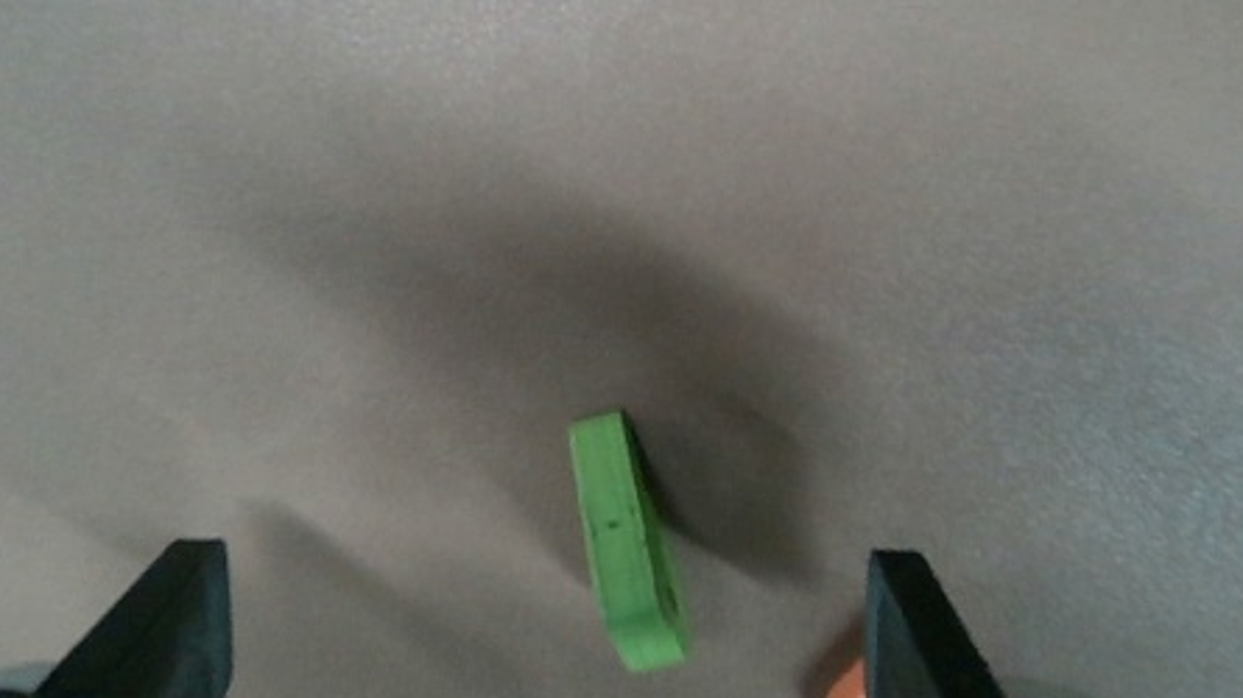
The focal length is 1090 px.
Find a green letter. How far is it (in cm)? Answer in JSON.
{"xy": [629, 540], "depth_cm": 15.1}
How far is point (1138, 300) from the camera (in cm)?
15.8
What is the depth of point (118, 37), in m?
0.156
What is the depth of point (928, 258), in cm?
15.7
